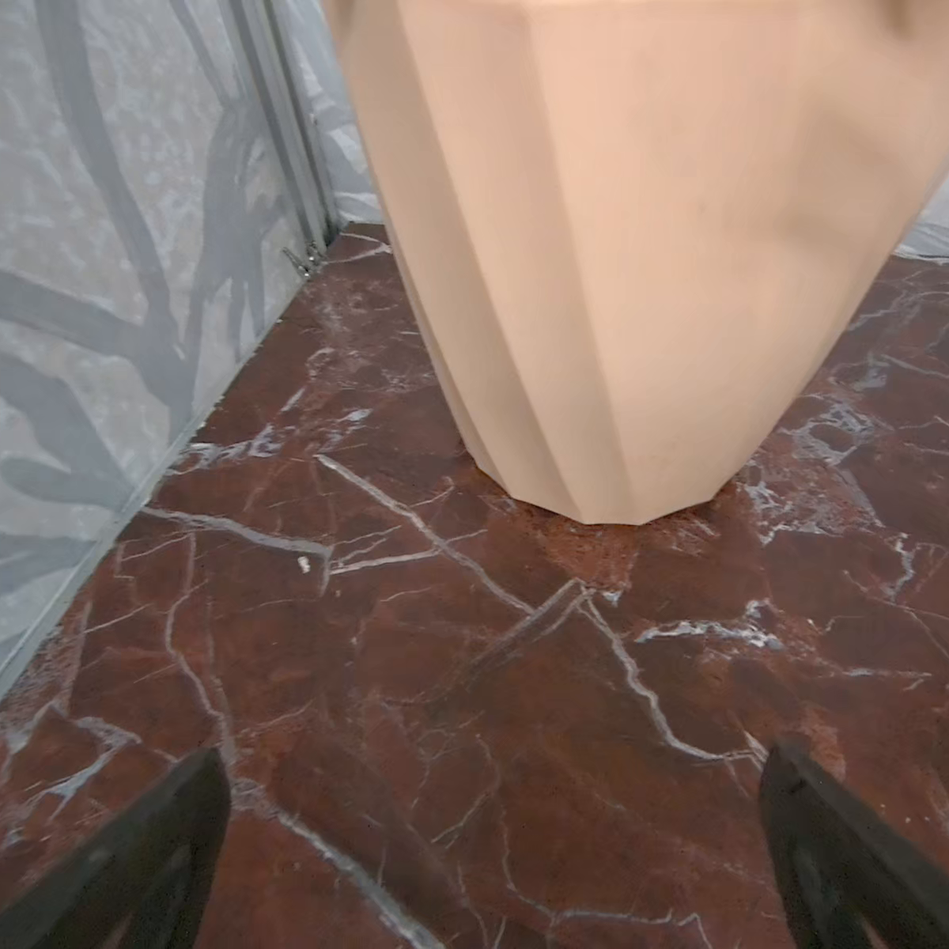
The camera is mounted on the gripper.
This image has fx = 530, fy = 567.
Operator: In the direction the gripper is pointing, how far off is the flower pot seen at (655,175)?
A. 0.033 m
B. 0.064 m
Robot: B
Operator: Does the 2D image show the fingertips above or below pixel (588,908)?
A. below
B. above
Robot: B
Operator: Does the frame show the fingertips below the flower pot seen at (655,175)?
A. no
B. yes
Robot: B
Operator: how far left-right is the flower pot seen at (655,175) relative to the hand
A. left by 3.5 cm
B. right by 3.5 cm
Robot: B
